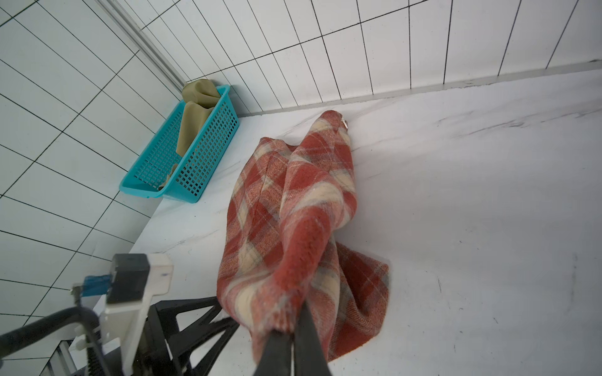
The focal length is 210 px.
**Of pixel (x=533, y=290) and pixel (x=179, y=150), which sits deeper in the scene?**
Pixel (x=179, y=150)

**Which of these two is further from the camera: pixel (x=186, y=360), pixel (x=126, y=100)?**
Pixel (x=126, y=100)

**Give me the range from the camera to pixel (x=287, y=43).**
46.1 centimetres

**What's the camera's distance to pixel (x=342, y=89)?**
49.7 centimetres

**Tell me how far into the scene pixel (x=430, y=236) sits, measured from the camera.**
28.7 centimetres

